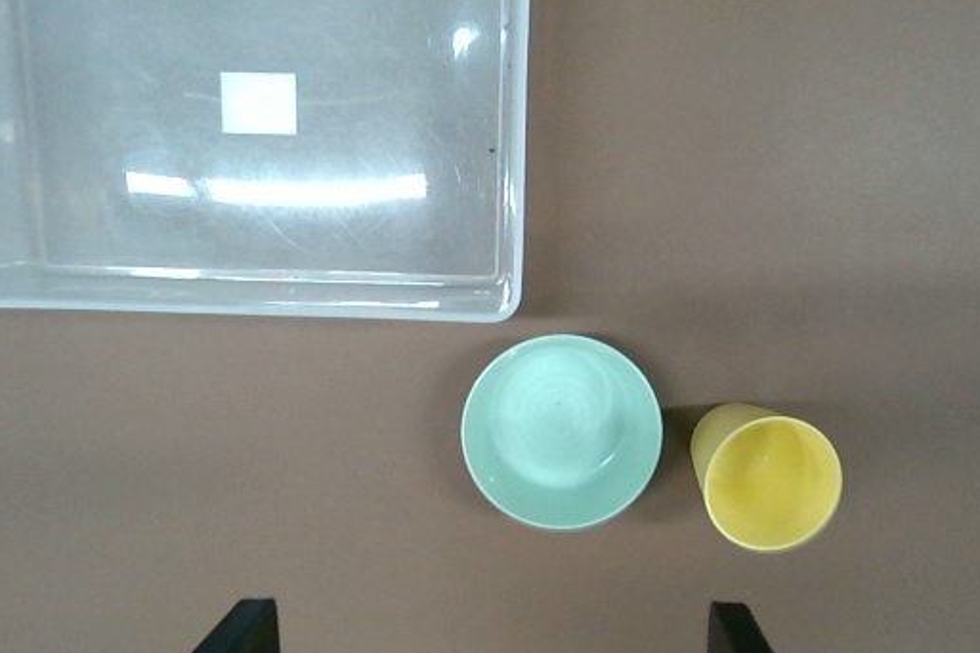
Gripper's trailing side when heading for the yellow cup, camera view: right or left? left
Rotating the image by a half turn, which half holds the yellow cup, right or left? left
